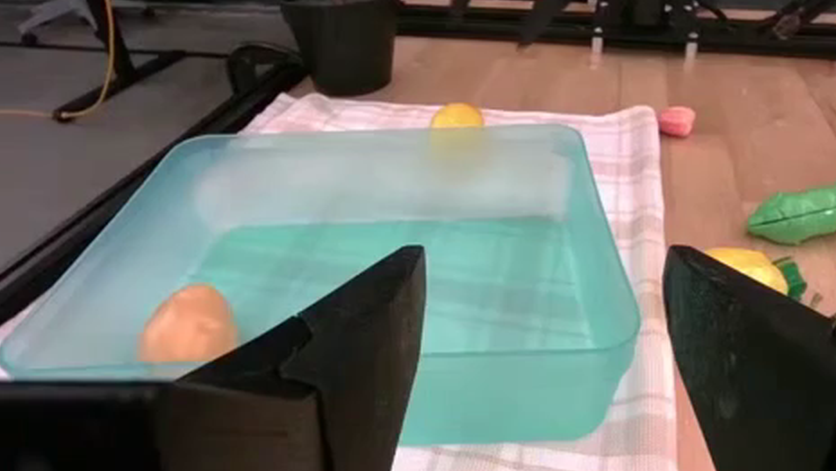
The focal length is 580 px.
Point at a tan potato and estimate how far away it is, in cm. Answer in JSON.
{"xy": [191, 328], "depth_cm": 26.7}
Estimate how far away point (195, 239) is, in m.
0.371
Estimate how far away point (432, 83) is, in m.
0.603
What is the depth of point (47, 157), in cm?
204.8
